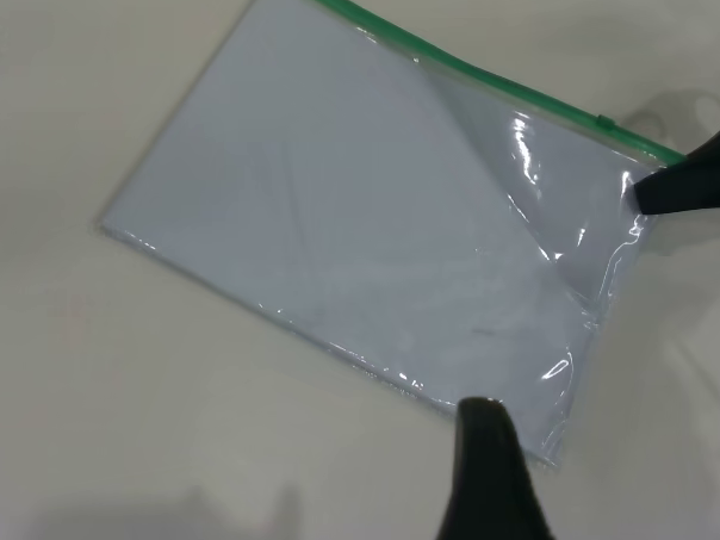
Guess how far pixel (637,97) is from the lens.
roughly 21.4 inches
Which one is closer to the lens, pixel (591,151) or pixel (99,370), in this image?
pixel (99,370)
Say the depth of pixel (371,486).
roughly 17.1 inches
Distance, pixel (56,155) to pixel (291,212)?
roughly 5.7 inches
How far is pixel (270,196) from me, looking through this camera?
roughly 18.5 inches
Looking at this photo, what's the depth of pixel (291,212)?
roughly 18.5 inches
